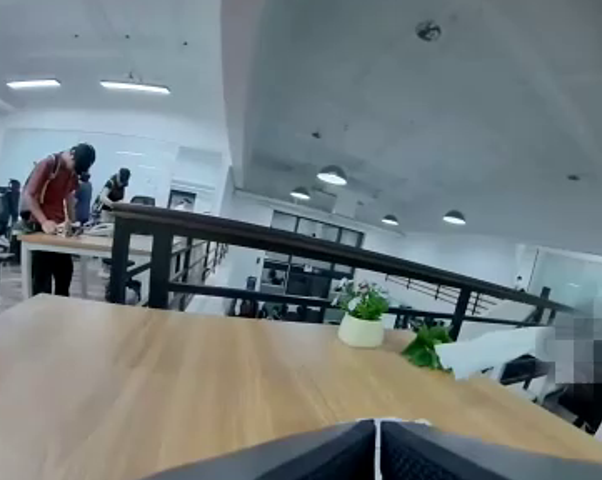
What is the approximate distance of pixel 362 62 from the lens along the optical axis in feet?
10.086

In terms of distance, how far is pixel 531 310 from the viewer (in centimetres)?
297.6

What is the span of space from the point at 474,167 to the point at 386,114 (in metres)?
2.026

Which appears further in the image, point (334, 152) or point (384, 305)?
point (334, 152)

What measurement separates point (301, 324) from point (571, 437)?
0.744 metres

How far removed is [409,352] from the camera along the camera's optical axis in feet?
1.894

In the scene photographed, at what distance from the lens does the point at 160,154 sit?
4626 millimetres

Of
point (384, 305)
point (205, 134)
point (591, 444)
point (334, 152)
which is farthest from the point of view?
point (334, 152)

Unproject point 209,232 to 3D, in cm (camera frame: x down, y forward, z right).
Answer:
(-2.9, 85.5, -29.9)

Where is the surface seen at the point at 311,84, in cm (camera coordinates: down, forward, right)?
(-240.5, 380.3, 5.0)

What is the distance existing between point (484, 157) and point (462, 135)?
686mm

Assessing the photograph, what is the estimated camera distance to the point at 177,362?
42.4cm

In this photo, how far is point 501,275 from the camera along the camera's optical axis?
4244 millimetres

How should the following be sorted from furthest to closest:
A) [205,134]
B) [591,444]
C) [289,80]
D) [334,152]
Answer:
[334,152]
[205,134]
[289,80]
[591,444]

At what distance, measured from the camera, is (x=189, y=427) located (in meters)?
0.270

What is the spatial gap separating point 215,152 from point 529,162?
18.311 feet

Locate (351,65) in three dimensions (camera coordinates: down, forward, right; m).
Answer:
(-2.393, 3.208, 0.539)

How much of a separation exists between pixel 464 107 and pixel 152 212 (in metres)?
3.949

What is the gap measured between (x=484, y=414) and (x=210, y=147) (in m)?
5.287

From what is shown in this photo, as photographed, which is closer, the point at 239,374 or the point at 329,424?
the point at 329,424

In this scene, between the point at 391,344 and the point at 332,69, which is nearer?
the point at 391,344

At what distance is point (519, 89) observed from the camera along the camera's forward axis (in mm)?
2234

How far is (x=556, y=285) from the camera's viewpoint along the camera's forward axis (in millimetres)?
3270
